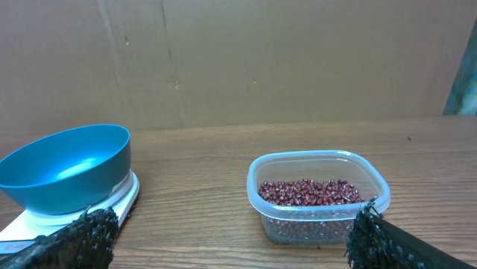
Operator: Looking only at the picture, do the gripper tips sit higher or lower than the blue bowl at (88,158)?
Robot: lower
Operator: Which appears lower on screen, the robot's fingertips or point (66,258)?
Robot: point (66,258)
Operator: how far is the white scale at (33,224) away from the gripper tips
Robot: 36.5 cm
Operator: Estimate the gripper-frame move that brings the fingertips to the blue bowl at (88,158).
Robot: 25.8 cm left, 14.0 cm down and 28.7 cm forward
